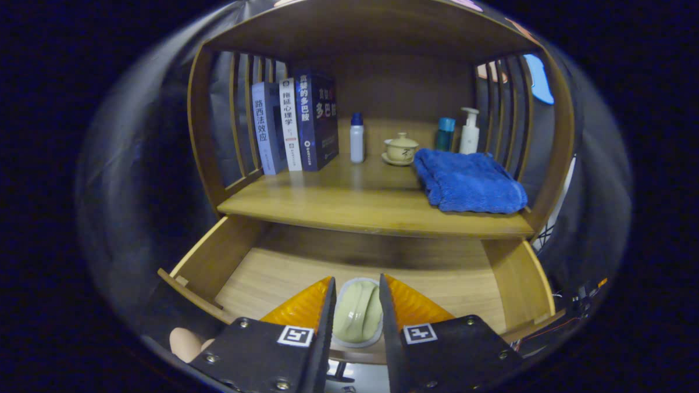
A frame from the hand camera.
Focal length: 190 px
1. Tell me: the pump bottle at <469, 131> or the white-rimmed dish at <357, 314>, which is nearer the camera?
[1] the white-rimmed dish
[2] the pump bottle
[1] the white-rimmed dish
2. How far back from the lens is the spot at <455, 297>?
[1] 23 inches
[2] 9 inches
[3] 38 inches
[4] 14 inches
[2] 9 inches
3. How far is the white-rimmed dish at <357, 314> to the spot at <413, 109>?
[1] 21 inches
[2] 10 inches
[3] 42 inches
[1] 21 inches
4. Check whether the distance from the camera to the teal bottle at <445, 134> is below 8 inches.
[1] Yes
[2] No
[2] No
